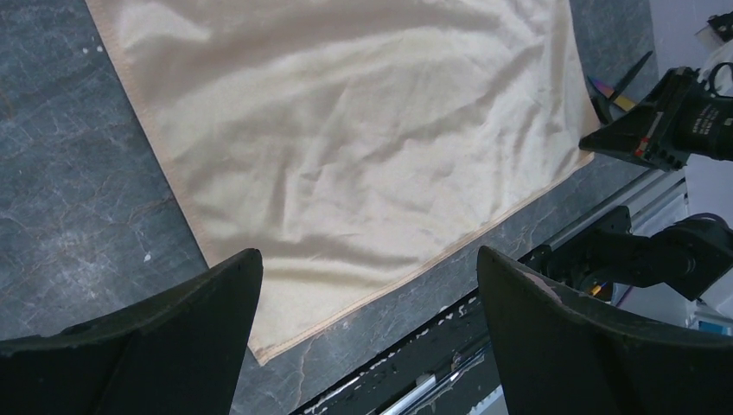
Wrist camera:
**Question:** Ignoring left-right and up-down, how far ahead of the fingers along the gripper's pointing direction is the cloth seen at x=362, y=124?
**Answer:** 17.8 centimetres

